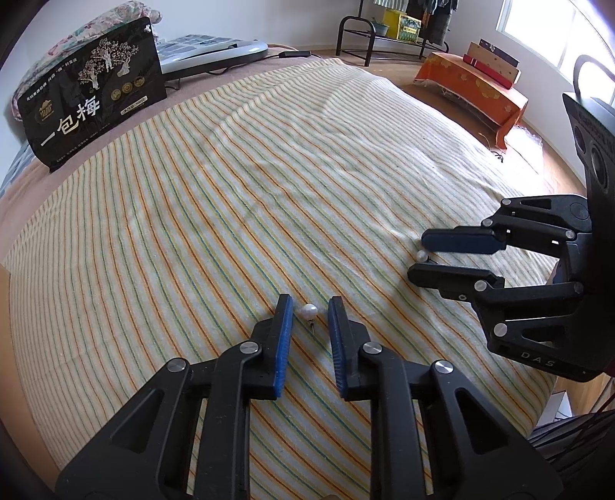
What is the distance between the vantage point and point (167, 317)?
0.364 feet

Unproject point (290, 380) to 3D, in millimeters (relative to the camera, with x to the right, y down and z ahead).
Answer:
(-9, 67, 101)

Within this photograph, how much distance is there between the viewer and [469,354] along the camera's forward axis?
11.0 cm

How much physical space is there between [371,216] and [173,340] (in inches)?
5.77

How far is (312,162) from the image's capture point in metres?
0.182

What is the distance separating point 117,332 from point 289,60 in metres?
0.477

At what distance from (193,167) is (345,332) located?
0.550 ft

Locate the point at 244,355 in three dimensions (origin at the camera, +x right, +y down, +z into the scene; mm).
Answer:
(-21, 38, 70)

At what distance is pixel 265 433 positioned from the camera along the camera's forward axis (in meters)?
0.086

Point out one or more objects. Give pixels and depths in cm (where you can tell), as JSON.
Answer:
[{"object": "black metal rack", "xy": [368, 34]}, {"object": "orange-draped bench", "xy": [468, 90], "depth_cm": 96.4}, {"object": "striped cloth", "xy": [230, 184], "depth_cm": 16.3}]

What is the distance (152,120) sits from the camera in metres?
0.212

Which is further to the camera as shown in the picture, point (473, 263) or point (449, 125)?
point (449, 125)

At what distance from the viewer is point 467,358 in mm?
109

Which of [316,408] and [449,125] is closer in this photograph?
[316,408]

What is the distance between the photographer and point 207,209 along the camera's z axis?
150 mm

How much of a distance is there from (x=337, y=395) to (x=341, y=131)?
0.215 meters

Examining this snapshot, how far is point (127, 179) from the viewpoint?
16.3 cm

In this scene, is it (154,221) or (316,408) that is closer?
(316,408)
